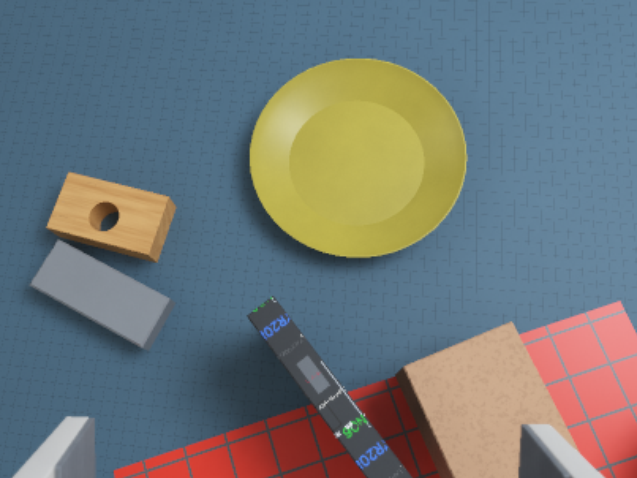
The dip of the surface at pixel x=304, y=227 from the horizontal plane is 30°.
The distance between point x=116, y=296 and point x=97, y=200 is 0.067 m.
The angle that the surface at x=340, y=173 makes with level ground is 0°.
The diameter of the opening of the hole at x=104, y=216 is 0.021 m.
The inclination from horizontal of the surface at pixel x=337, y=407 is 0°.
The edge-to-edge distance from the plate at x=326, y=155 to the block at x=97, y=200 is 0.056 m.
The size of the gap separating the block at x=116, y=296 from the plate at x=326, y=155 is 0.083 m.
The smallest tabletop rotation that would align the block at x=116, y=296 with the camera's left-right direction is 27°.
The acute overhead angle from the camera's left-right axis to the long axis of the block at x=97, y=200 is 15°.
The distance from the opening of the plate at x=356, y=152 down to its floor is 0.014 m.
